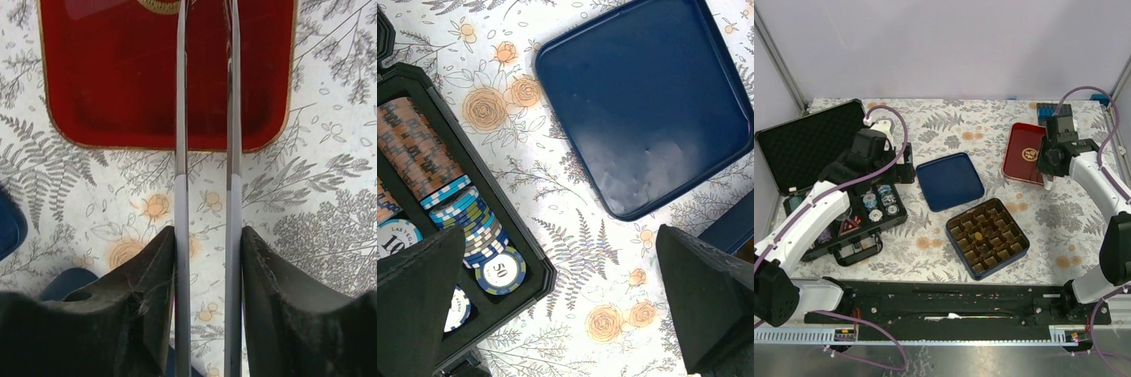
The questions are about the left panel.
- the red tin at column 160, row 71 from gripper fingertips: 14.6 centimeters.
